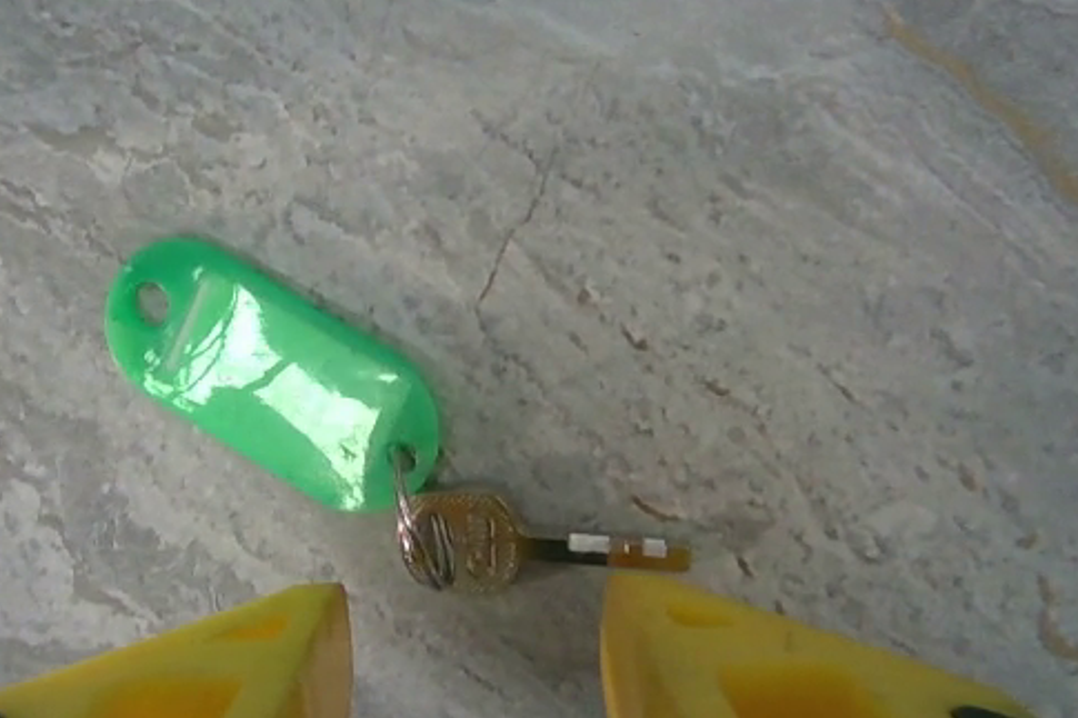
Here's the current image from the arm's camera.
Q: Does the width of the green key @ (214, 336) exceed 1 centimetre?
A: Yes
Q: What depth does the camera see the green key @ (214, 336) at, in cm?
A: 11.3 centimetres
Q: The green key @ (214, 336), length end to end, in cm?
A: 4.9 centimetres
